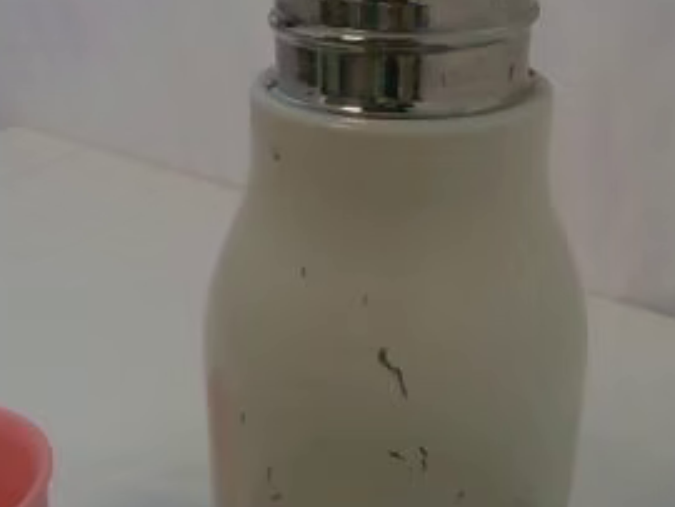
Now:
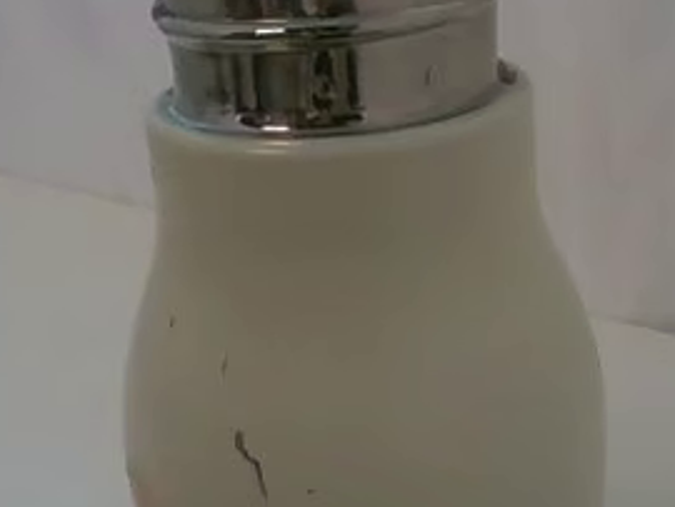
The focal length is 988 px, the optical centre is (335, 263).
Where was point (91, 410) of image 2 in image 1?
[130, 344]
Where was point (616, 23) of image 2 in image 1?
[624, 27]
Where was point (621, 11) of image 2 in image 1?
[629, 16]
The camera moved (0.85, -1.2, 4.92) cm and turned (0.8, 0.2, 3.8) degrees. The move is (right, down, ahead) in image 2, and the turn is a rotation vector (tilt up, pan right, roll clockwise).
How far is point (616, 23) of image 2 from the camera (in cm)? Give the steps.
Same point in image 1: (624, 27)
Lens distortion: small
With the camera's turn undone = (624, 27) rotated by (-0.8, -0.2, -3.8) degrees = (604, 23)
Parallax in x = 604 - 616 = -12 px
Pixels from centre = 604 - 335 = 269 px
Depth = (focal length × move right - pixels from centre × move ahead) / parallax = (988 × 0.85 - 269 × 4.92) / (-12) = (839.8 - 1323.48) / (-12) = -483.68 / (-12) = 40.3 cm
